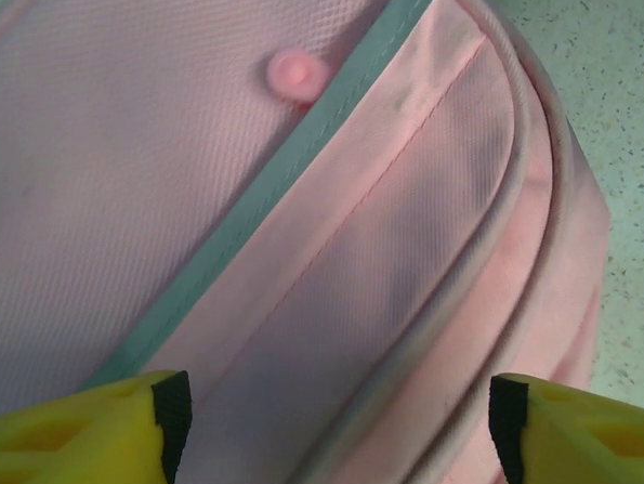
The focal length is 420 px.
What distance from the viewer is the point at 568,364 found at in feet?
0.467

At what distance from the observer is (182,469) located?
4.32 inches

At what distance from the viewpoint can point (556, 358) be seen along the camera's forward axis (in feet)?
0.456

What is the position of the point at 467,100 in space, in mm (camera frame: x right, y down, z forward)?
(39, -38, 111)

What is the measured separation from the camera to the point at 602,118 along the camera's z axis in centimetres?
27.1

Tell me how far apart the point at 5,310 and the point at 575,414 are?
0.448 ft

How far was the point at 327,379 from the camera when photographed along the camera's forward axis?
0.351 ft

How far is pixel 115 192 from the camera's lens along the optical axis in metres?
0.120

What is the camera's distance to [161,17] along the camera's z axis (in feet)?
0.408

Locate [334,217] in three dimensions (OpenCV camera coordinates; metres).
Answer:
(0.003, -0.007, 0.112)

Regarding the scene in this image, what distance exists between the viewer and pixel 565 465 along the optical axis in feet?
0.207

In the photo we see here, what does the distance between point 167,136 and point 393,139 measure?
0.064 metres

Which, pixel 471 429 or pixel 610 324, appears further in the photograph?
pixel 610 324

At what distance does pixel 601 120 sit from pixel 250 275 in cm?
27.2

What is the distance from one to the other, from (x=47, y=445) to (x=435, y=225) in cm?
9.2

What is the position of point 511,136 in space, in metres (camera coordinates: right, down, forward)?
(0.049, -0.027, 0.108)

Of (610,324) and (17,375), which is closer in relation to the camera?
(17,375)

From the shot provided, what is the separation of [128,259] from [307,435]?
67 mm

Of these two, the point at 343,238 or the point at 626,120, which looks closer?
the point at 343,238

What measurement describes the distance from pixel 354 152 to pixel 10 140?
0.099 m

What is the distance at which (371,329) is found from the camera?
107 mm
